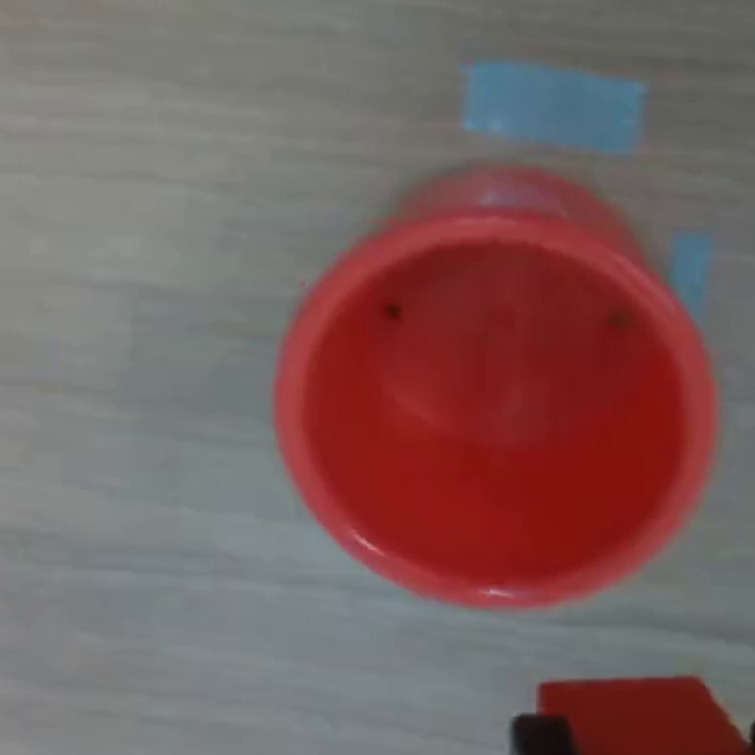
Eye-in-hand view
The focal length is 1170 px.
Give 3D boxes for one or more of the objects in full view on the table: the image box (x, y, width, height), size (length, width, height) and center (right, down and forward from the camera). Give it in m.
1. red cup: [277, 165, 440, 442]; [0.092, 0.090, 0.074]; [0.030, -0.005, 0.284] m

